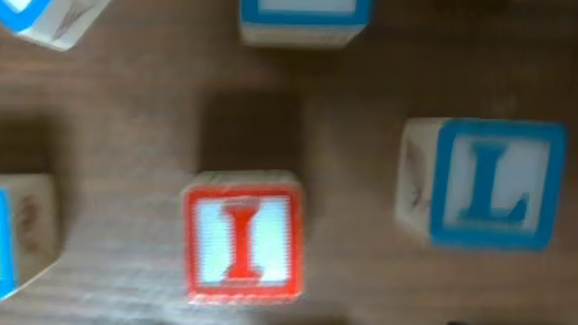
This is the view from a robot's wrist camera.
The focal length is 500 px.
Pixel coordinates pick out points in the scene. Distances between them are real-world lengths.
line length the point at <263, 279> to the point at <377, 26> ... 8.1 centimetres
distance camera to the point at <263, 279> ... 12.5 centimetres
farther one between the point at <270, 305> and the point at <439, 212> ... the point at <270, 305>
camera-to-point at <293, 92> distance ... 15.1 centimetres
